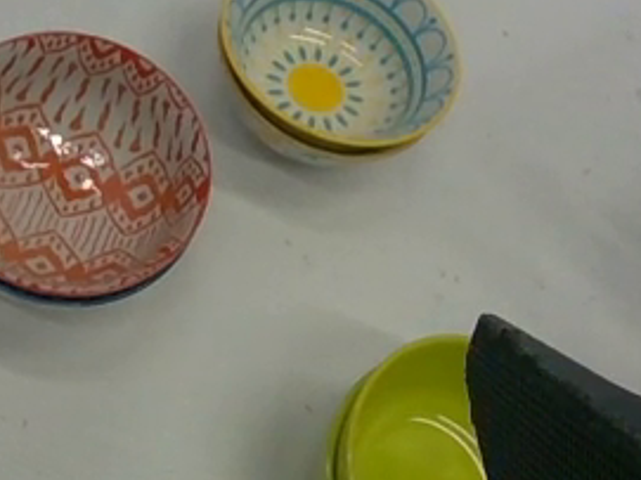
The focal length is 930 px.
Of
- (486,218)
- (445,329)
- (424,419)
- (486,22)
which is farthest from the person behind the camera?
(486,22)

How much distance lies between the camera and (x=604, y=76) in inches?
24.14

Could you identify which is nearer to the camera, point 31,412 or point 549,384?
point 549,384

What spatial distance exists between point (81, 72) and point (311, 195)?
0.145m

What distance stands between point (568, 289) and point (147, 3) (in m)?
0.284

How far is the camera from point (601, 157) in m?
0.581

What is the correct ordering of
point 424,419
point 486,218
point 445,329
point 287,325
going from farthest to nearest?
point 486,218
point 445,329
point 287,325
point 424,419

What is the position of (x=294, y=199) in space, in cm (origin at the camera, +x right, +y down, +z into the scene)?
(-1.4, -2.1, 48.8)

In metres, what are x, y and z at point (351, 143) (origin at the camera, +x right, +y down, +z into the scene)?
(0.014, -0.045, 0.433)

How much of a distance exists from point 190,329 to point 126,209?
0.215 ft

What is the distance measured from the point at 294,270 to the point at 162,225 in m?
0.091

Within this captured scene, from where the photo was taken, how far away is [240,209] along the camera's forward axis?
0.474 m

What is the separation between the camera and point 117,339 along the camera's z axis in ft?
1.378

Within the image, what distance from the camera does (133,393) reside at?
0.412 m

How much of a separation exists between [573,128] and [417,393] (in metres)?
0.247

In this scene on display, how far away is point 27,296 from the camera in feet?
1.152

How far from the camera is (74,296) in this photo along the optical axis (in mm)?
352

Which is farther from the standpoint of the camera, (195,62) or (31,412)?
(195,62)

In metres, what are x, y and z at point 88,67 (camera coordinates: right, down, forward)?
(-0.103, -0.077, 0.401)

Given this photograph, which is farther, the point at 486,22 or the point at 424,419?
the point at 486,22

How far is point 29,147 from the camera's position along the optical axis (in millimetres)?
410

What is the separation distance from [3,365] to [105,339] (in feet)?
0.155

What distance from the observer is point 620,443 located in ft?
0.324
